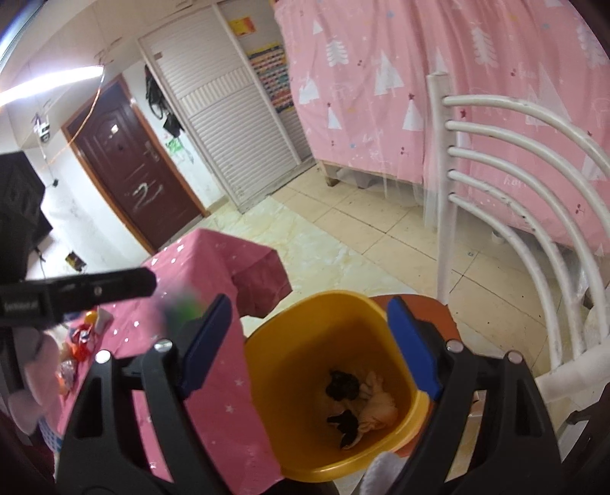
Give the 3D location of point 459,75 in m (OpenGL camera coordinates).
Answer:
(0.554, 0.606, -0.563)

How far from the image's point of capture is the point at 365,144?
121.9cm

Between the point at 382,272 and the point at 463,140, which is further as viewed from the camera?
the point at 382,272

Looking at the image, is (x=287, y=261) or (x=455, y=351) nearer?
(x=455, y=351)

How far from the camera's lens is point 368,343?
0.359 m

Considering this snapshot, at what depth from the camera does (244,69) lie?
5.297 ft

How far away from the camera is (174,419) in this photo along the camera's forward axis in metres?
0.040

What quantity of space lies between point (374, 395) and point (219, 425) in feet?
0.910

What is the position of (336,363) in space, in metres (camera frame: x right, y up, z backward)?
(0.053, -0.233, -0.401)

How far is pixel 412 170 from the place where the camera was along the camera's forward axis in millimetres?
1019

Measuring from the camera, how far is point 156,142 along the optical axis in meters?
1.964

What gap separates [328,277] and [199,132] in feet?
5.170

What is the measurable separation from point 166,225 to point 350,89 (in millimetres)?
2414

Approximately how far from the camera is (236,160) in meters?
1.956

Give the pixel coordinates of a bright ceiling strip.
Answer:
(49, 82)

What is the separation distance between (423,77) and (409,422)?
106.8cm

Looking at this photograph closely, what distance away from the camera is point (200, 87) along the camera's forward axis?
1.511m
